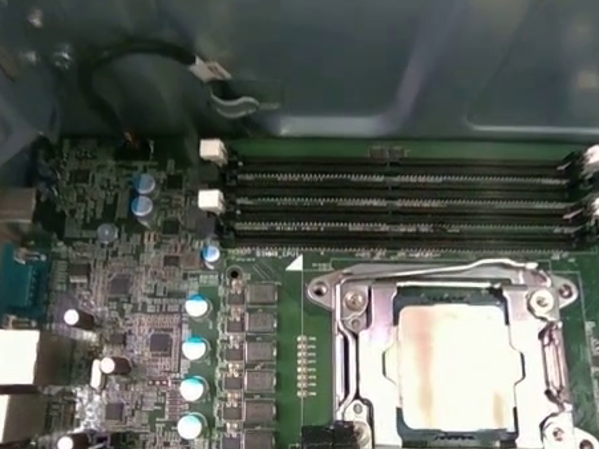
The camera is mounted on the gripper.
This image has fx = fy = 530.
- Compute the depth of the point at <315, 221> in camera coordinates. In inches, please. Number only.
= 8.1
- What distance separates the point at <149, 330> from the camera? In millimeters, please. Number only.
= 192
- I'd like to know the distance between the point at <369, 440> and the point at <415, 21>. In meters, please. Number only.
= 0.135
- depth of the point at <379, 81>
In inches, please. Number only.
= 7.3
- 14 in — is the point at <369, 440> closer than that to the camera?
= yes
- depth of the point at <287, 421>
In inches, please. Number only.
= 7.2
